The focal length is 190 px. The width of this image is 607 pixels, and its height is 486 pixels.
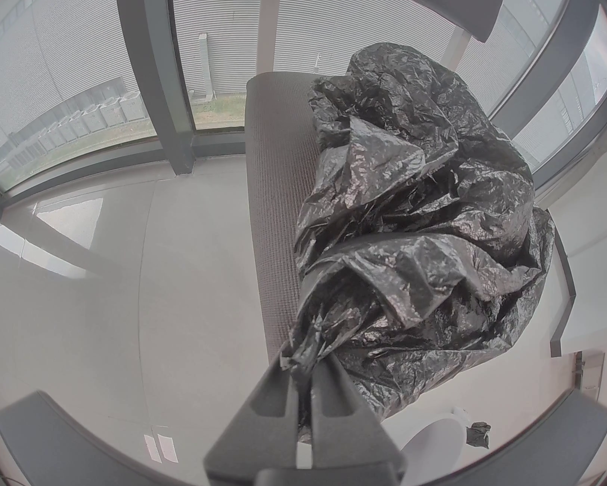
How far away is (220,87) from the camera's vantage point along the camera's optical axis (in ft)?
1.66

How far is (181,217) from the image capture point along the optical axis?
552 mm

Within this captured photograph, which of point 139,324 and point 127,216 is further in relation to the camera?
point 127,216

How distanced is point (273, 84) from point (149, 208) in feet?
1.99

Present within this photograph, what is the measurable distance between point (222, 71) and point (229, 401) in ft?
3.14

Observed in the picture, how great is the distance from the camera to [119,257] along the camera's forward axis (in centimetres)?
45.8

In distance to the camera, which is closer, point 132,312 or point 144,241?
point 132,312

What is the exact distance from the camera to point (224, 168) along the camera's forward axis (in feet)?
2.14

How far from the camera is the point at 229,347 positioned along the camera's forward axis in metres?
0.44

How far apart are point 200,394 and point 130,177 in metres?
0.79

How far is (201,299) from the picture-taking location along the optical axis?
475 mm

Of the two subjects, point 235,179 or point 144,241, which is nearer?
point 144,241

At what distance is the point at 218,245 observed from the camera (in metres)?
0.54

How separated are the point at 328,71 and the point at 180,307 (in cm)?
86.3

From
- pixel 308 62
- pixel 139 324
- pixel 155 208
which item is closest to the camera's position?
pixel 139 324

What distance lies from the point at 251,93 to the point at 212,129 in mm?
593

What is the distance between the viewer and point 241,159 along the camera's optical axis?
2.248ft

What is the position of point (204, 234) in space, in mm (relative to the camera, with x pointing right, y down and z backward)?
(-300, -26, -546)

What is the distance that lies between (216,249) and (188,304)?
0.17 metres

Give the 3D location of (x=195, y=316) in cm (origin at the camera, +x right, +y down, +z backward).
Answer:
(-28.8, 19.6, -45.5)

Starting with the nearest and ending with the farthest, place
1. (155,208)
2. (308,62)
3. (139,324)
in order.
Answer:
(139,324) < (308,62) < (155,208)

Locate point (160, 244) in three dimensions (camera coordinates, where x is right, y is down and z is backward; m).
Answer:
(-0.437, 0.005, -0.505)

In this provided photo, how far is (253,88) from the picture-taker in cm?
18.8
